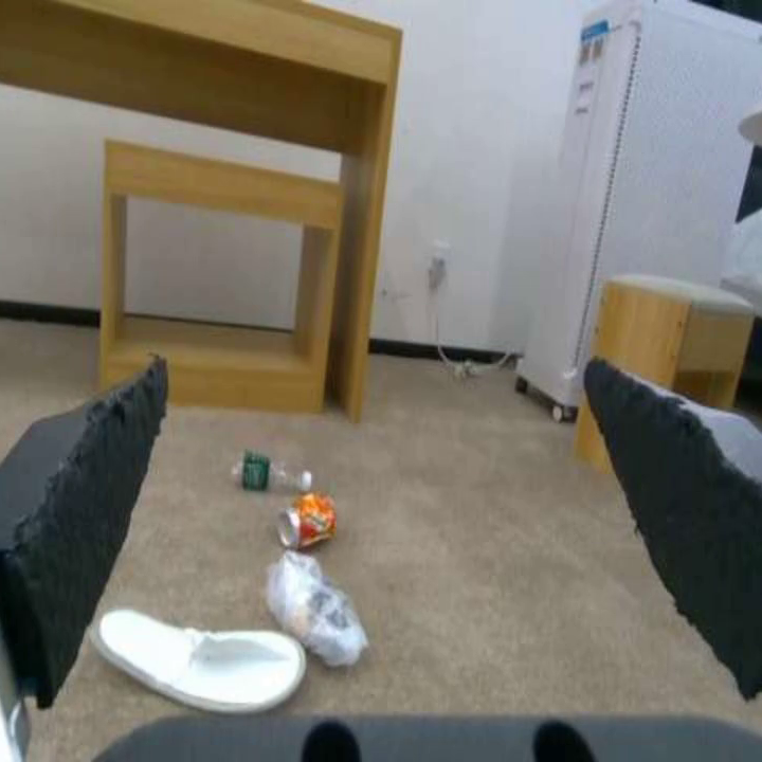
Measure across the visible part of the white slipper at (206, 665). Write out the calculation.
True size ≈ 25.3 cm
Opposite edges: (97, 649), (301, 680)
Apparent size = √((301 − 97)² + (680 − 649)²) = 206 px
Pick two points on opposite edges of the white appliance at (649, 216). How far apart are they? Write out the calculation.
True size ≈ 57.3 cm
Opposite edges: (558, 192), (727, 238)
Apparent size = √((727 − 558)² + (238 − 192)²) = 175 px
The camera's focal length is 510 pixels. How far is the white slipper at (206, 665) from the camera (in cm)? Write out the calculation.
Depth = focal length × true size / apparent size = 510 × 25.3 / 206 = 62.6 cm
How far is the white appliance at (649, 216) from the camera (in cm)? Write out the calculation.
Depth = focal length × true size / apparent size = 510 × 57.3 / 175 = 167.0 cm
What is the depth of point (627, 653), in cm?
81.4
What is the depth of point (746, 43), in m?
1.59
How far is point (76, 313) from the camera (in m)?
1.78
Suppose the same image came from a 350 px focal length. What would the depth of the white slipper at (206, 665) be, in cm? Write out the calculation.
Depth = focal length × true size / apparent size = 350 × 25.3 / 206 = 43.0 cm
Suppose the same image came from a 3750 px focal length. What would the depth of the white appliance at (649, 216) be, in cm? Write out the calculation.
Depth = focal length × true size / apparent size = 3750 × 57.3 / 175 = 1227.9 cm
